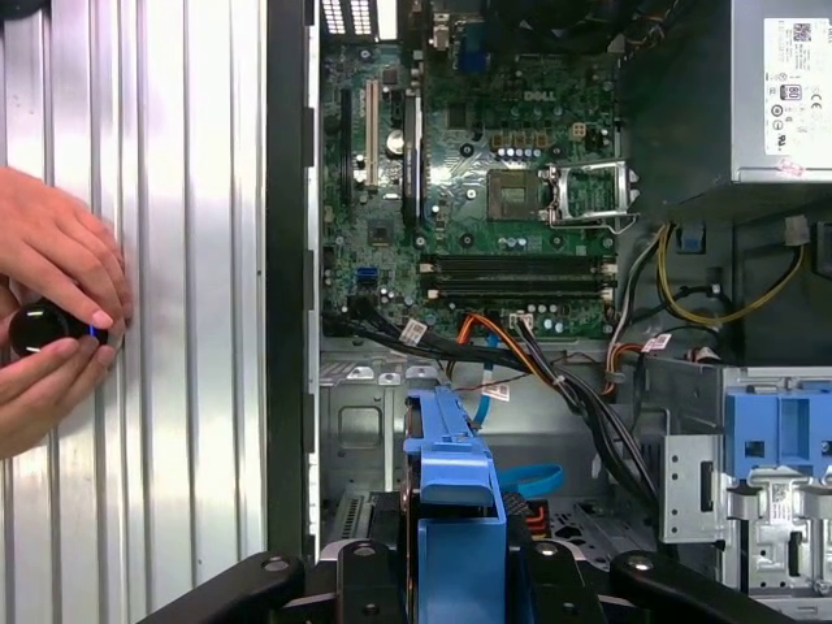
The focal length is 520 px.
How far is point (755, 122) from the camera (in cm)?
29.0
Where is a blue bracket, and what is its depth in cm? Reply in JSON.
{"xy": [460, 546], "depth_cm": 12.3}
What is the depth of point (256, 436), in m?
0.443
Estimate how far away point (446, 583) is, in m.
0.122
